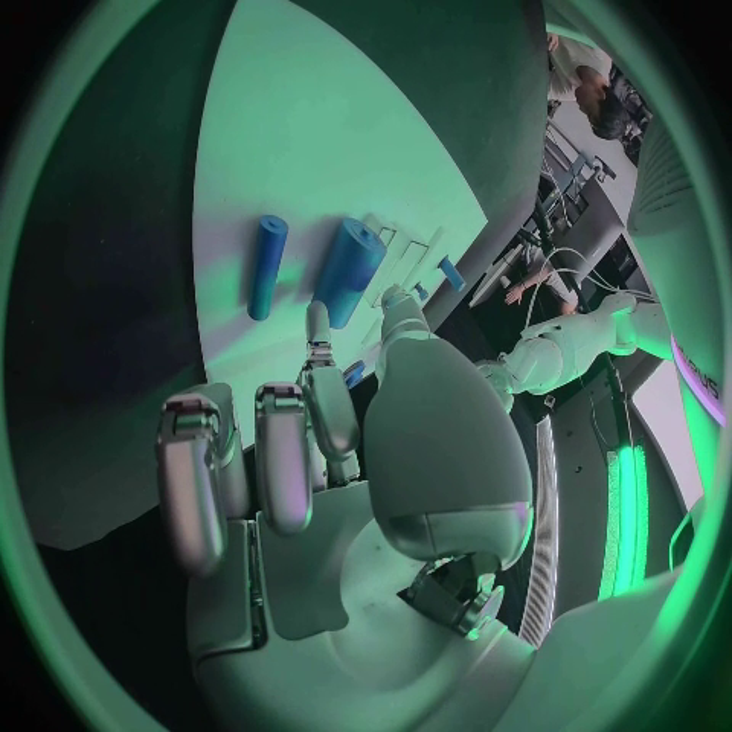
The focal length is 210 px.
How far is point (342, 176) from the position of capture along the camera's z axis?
0.096 m

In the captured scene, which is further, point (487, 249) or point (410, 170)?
point (487, 249)

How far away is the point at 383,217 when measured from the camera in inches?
5.53

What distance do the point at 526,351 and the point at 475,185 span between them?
0.915 ft

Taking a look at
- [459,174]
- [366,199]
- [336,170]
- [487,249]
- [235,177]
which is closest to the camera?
[235,177]

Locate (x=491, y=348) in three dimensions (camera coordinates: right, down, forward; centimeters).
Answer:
(177.4, -18.5, 244.7)

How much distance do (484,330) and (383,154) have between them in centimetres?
289.4

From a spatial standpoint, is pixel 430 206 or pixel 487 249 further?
pixel 487 249

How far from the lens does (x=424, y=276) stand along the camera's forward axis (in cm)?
26.8

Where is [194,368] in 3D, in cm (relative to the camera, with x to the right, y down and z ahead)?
(-12.2, 0.2, 12.1)

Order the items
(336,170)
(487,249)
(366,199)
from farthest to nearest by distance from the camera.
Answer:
(487,249) > (366,199) > (336,170)

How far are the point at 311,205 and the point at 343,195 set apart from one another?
0.021 metres

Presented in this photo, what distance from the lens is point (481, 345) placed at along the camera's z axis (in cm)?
220.9

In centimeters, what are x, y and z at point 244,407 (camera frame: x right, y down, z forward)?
(-12.9, 3.8, 20.5)

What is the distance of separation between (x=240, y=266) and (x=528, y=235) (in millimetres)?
950

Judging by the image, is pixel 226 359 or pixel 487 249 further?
pixel 487 249

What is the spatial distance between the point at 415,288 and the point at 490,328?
2760mm

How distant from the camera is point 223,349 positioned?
0.419ft

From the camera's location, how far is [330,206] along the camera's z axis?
0.107 m

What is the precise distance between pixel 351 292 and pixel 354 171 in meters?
0.061

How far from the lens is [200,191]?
2.20 inches

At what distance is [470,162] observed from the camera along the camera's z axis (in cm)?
14.6

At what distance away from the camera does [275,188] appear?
0.078 m
